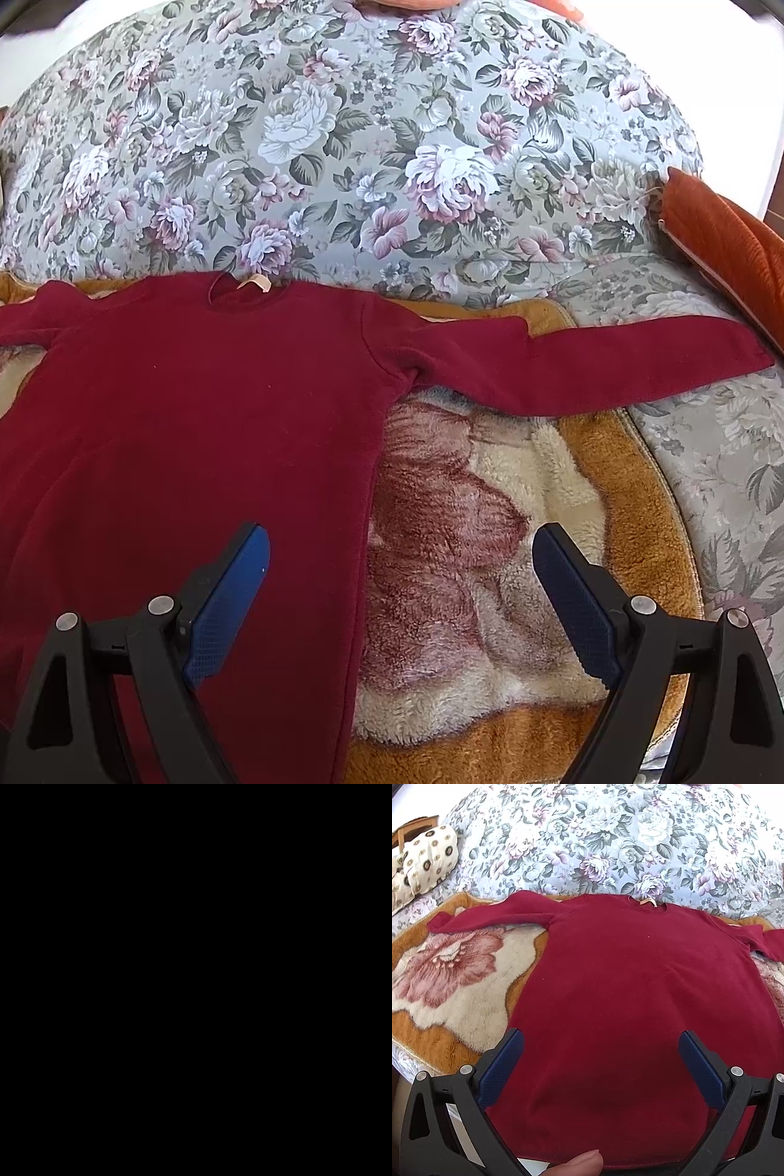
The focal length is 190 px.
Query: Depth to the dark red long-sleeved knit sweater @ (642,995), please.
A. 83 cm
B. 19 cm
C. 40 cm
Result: B
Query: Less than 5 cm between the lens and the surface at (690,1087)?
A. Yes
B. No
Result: B
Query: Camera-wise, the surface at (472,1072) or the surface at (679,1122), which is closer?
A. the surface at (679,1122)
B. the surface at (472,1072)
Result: B
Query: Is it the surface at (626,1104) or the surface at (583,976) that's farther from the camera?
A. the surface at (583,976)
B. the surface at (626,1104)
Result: A
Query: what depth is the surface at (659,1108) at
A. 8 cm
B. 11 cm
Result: B
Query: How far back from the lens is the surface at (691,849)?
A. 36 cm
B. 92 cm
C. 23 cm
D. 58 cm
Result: A
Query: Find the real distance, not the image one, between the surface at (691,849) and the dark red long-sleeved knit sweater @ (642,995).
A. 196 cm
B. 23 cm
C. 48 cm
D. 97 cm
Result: C
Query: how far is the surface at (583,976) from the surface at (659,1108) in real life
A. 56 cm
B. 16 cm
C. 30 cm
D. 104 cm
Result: B
